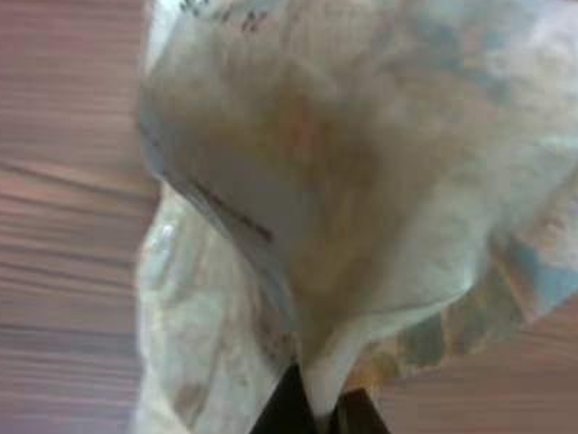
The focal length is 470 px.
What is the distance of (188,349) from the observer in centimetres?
21.4

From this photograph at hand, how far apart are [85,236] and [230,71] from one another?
0.096 metres

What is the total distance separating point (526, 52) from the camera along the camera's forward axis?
0.225 metres

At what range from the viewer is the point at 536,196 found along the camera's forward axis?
23.7 cm

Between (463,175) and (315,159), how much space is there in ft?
0.248

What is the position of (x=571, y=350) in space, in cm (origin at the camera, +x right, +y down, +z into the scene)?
(15.9, 7.5, 25.1)

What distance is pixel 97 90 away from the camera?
0.670 feet

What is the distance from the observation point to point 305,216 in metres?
0.217

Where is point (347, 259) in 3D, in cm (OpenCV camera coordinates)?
(2.8, 2.0, 22.2)

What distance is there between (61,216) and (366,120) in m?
0.141

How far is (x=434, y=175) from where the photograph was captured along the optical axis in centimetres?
22.4

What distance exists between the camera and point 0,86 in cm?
20.0

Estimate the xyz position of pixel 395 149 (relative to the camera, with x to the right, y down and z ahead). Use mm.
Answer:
(51, -32, 219)

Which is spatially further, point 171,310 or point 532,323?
point 532,323

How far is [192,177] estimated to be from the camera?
209 millimetres

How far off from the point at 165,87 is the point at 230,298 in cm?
9.6

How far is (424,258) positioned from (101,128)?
0.160m

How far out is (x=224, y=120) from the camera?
208 millimetres

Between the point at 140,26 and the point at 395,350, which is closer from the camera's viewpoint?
the point at 140,26

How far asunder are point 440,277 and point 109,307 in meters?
0.158

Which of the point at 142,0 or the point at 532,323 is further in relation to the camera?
the point at 532,323
